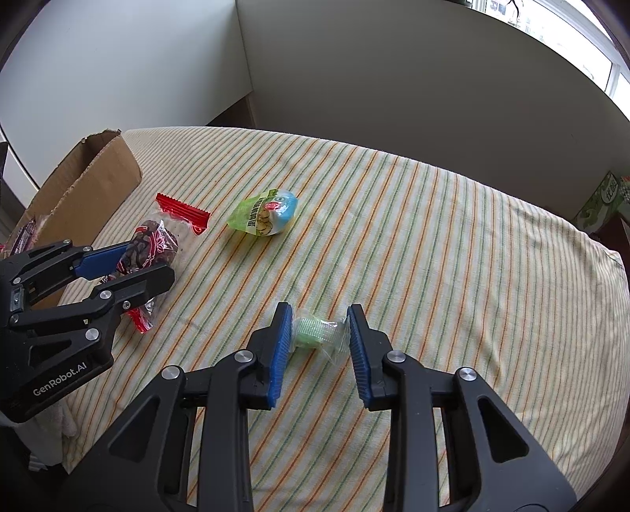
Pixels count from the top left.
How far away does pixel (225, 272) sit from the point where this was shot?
14.8 cm
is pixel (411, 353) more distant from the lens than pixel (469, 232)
No
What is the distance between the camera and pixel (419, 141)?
55.7 cm
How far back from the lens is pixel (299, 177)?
18.8 cm
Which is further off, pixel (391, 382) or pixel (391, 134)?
Pixel (391, 134)
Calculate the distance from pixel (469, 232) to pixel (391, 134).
52.5 cm
